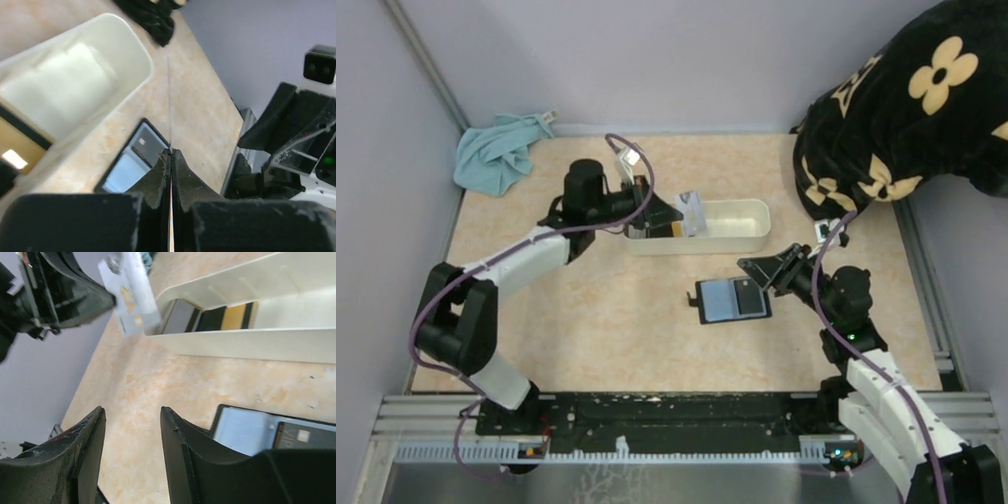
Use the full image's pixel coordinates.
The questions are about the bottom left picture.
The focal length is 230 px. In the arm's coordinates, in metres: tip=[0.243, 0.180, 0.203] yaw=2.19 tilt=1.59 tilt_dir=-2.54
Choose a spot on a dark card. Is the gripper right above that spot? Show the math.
Dark card: at (308, 436)
Going straight down, the gripper lands at: (267, 475)
Error right in the image ≈ 0.054 m
Error up in the image ≈ 0.021 m
Image right, in the arm's axes = (cos(yaw), sin(yaw)) = (cos(2.19), sin(2.19)) = (-0.580, 0.814)
Image up, in the arm's axes = (-sin(yaw), cos(yaw)) = (-0.814, -0.580)
Move = error right * image right + error up * image up = 0.054 * (-0.580, 0.814) + 0.021 * (-0.814, -0.580) = (-0.048, 0.032) m
Goal = tip + move = (0.243, 0.180) + (-0.048, 0.032) = (0.195, 0.212) m
Distance to move = sqrt((-0.048)^2 + 0.032^2) = 0.058 m
Lined up (within 0.02 m)? 0.058 >= 0.02, so no
